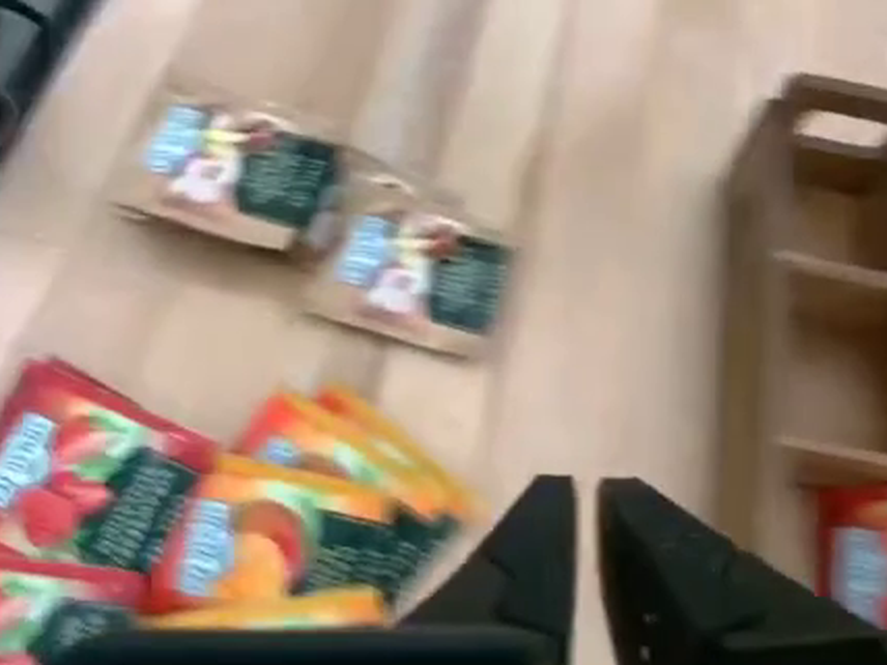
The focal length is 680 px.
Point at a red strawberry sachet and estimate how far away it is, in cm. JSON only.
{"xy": [67, 487], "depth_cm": 23.0}
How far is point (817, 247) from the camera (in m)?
0.314
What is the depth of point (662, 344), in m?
0.294
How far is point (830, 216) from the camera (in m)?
0.321
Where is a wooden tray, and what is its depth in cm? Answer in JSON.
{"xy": [840, 396], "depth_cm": 28.4}
